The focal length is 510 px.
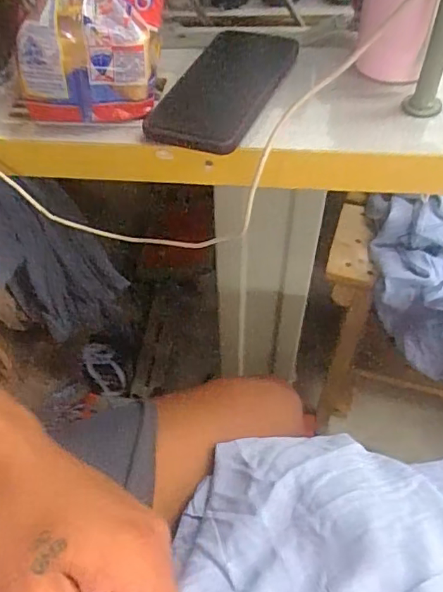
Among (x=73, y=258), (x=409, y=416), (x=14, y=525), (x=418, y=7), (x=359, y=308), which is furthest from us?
(x=409, y=416)

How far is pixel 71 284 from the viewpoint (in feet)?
3.085

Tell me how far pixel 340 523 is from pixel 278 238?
326 mm

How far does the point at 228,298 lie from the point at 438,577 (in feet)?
1.374

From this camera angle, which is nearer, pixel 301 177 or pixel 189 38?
pixel 301 177

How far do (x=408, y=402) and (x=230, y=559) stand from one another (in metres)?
0.755

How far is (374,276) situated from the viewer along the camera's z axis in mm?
686

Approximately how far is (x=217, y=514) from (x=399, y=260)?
413 millimetres

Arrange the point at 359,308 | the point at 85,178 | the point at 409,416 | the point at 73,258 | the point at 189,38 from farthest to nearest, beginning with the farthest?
the point at 409,416, the point at 73,258, the point at 359,308, the point at 189,38, the point at 85,178

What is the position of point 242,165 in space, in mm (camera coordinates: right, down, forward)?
(15, -102, 413)

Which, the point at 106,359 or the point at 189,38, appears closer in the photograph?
the point at 189,38

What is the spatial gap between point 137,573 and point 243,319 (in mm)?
520

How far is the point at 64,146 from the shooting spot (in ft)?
1.373

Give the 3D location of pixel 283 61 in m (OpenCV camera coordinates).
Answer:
(0.053, -0.205, 0.465)

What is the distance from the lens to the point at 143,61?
39.2cm

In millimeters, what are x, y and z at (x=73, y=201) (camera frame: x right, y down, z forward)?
(-140, -87, 474)

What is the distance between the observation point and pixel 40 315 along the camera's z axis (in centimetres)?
96.0

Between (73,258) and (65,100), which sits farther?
(73,258)

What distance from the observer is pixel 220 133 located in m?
0.396

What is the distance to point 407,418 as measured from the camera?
1.042 meters

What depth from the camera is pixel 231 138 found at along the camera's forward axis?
1.284 ft

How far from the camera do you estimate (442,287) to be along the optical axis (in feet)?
2.125

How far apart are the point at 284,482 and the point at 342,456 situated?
2.25 inches
